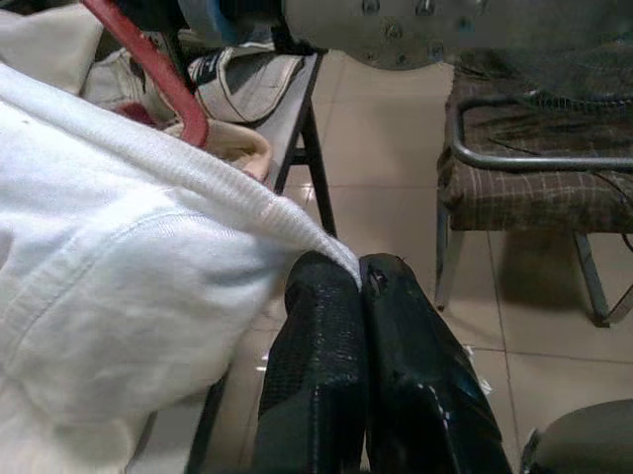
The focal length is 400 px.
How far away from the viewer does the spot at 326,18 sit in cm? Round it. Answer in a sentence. From the viewpoint of this photo, the spot at 326,18 is 15 centimetres away.
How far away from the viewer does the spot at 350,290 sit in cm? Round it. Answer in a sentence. From the viewpoint of this photo, the spot at 350,290 is 7 centimetres away.
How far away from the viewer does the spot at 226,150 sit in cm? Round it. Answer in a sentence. From the viewpoint of this photo, the spot at 226,150 is 30 centimetres away.
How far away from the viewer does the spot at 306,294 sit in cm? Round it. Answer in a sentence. From the viewpoint of this photo, the spot at 306,294 is 7 centimetres away.
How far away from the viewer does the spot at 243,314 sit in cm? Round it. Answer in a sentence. From the viewpoint of this photo, the spot at 243,314 is 10 centimetres away.
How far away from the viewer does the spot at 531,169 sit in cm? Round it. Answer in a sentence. From the viewpoint of this photo, the spot at 531,169 is 68 centimetres away.
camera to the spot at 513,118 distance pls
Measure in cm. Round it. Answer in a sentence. The depth at the spot at 513,118 is 77 centimetres.
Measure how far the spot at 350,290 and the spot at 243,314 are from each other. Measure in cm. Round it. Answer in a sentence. Going straight from the spot at 350,290 to the spot at 243,314 covers 4 centimetres.
